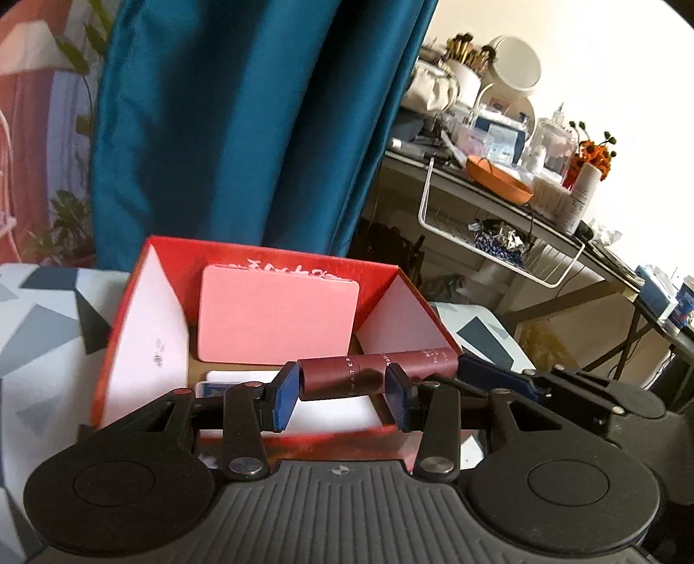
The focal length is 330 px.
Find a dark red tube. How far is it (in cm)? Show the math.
Position in the image: (377, 369)
Opposite edges: (377, 353), (381, 393)
Apparent size = √((381 − 377)² + (393 − 353)²) = 40 px
Actual size ≈ 2.0 cm
Depth = focal length × actual size ÷ apparent size = 330 × 2.0 ÷ 40 = 16.5 cm
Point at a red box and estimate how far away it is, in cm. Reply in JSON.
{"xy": [129, 321], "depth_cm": 21.1}
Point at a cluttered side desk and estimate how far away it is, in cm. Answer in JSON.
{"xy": [512, 191], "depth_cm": 49.2}
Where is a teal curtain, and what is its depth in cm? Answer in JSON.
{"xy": [243, 121], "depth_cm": 31.0}
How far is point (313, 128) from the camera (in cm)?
38.4
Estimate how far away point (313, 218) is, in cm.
46.6
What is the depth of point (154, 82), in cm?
25.4
